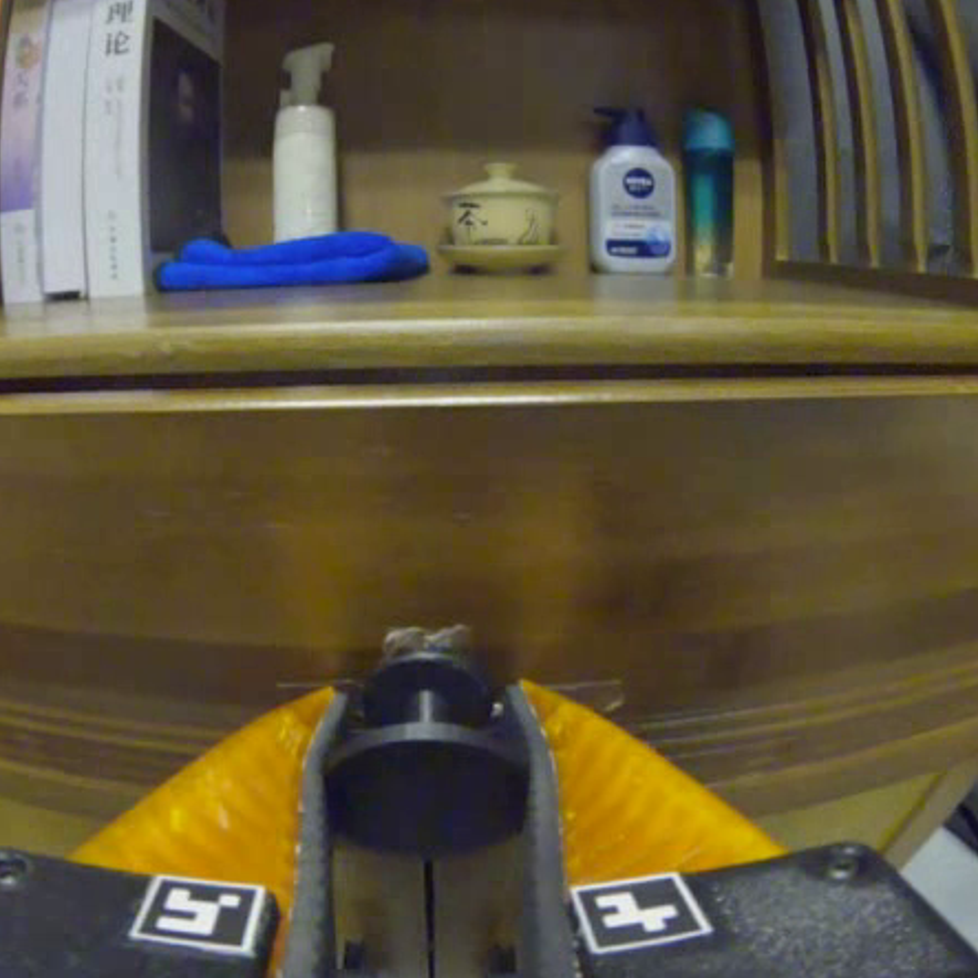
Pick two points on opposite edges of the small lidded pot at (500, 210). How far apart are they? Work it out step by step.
Actual size ≈ 7.1 cm
Edge pixels: (447, 217), (555, 217)
Size in pixels = 555 - 447 = 108 px
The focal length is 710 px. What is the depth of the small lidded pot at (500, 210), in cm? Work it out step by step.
Depth = focal length · actual size / size in pixels = 710 · 7.1 / 108 = 46.7 cm
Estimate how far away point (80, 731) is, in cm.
16.1
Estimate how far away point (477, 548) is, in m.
0.150
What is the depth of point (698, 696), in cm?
15.8
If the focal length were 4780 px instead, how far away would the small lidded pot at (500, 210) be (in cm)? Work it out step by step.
Depth = focal length · actual size / size in pixels = 4780 · 7.1 / 108 = 314.2 cm
